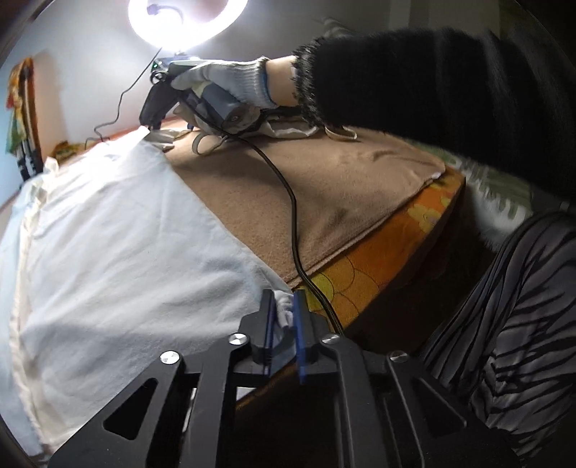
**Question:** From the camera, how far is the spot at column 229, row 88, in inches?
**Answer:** 8.5

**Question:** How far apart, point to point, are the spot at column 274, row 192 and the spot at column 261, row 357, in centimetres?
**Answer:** 16.3

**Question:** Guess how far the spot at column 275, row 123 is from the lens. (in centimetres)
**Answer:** 31.6

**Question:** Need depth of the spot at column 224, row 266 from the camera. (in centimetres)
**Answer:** 13.1

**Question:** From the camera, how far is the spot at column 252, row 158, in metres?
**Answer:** 0.261

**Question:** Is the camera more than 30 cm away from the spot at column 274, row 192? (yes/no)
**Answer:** no

